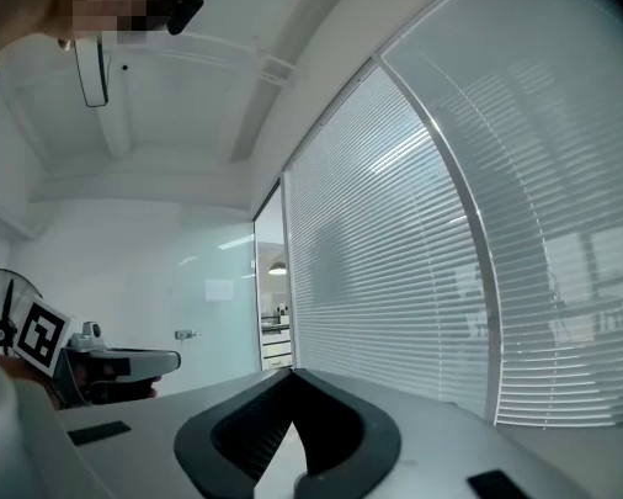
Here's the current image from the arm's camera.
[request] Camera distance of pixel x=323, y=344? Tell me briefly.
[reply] That's 75.2 cm.
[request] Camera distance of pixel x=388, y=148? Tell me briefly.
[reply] That's 57.3 cm.
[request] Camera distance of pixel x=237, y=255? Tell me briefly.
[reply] That's 151.0 cm.
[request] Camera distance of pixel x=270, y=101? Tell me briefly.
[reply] That's 140.3 cm.
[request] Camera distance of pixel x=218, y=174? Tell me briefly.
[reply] That's 167.7 cm.
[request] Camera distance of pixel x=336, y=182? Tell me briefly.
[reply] That's 78.0 cm.
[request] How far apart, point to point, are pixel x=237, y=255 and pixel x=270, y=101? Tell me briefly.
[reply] ~138.4 cm
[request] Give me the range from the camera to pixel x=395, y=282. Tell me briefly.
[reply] Pixel x=395, y=282 sits about 52.7 cm away.
